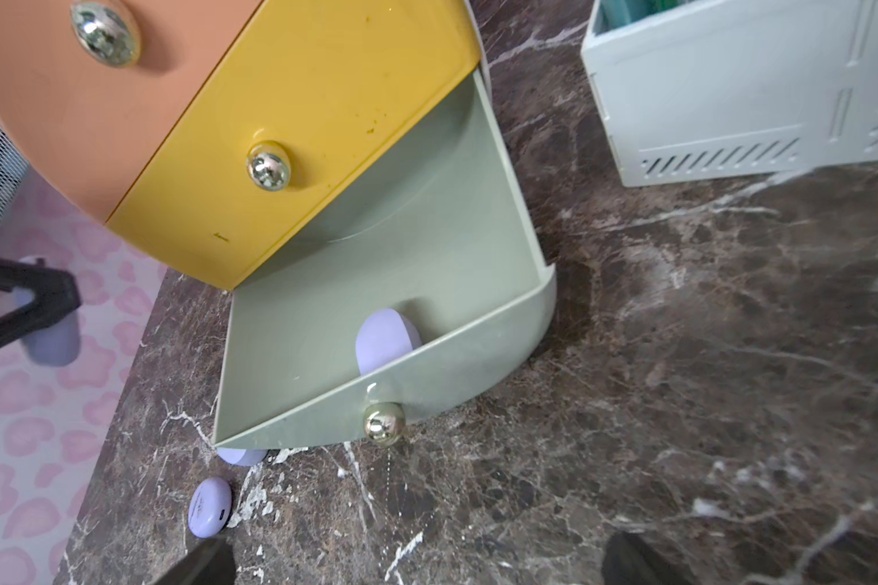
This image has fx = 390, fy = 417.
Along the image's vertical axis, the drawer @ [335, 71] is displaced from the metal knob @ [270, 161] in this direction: up.
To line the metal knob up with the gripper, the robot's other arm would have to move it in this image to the right.
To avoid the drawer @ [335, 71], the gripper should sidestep right.
